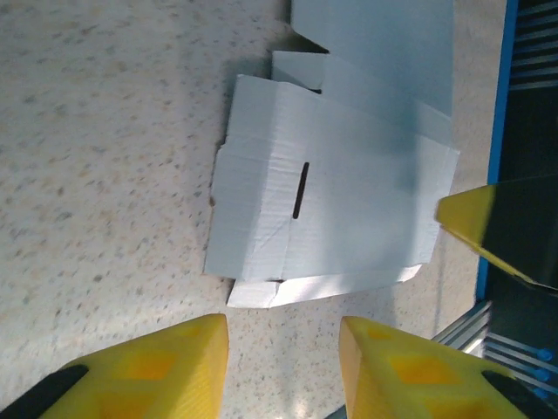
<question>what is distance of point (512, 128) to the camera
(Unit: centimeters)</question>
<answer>It's 55.0 cm away.</answer>
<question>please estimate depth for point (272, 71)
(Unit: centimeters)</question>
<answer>Looks like 22.4 cm.</answer>
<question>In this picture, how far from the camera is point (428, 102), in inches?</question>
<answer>Depth: 12.2 in.</answer>
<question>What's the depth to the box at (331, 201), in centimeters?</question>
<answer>The box at (331, 201) sits about 25.1 cm away.</answer>
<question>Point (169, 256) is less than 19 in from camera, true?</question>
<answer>yes</answer>
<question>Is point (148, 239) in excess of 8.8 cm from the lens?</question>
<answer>yes</answer>
